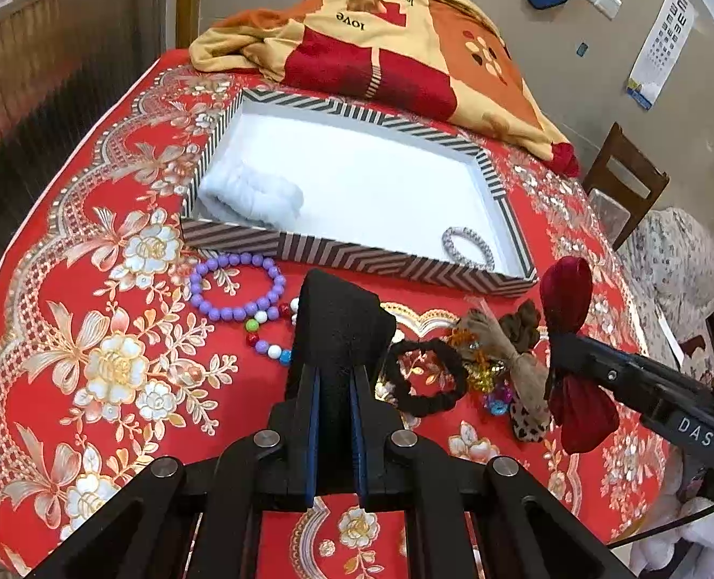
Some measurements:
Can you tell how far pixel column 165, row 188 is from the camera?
26.6 centimeters
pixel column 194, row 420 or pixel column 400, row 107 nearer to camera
Pixel column 194, row 420
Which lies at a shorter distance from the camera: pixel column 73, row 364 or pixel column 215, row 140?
Pixel column 73, row 364
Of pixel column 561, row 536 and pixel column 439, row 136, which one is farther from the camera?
Pixel column 439, row 136
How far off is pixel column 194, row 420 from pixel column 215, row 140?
25.0 centimeters
